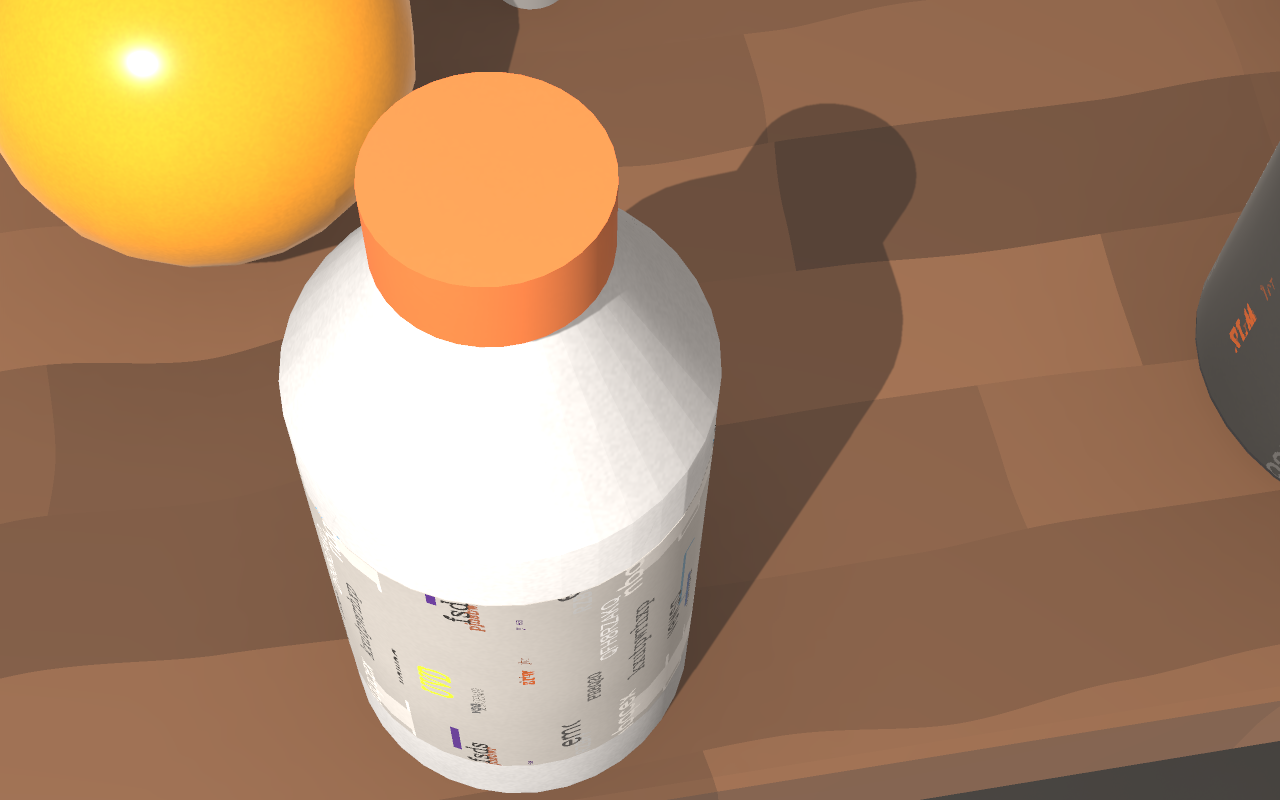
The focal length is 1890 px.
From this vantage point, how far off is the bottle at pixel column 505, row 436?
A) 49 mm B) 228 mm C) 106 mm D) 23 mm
B)
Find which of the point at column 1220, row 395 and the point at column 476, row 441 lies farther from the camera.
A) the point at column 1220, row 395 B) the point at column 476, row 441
A)
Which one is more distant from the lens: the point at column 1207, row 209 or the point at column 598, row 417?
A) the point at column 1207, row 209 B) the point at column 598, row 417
A)
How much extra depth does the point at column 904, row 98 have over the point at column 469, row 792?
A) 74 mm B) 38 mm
A)
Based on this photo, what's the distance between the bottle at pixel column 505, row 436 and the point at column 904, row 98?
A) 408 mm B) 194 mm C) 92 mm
B)
